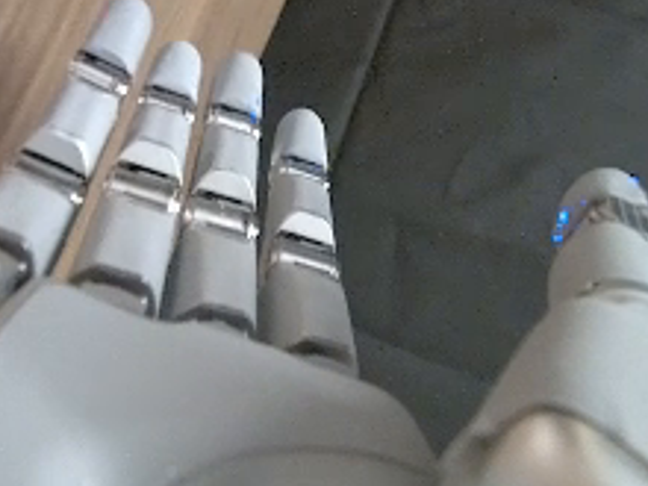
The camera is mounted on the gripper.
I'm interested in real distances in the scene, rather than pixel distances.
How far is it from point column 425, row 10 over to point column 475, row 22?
1.6 in

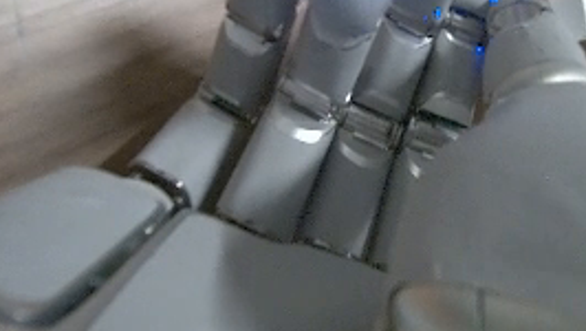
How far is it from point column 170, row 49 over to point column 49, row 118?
1.3 in

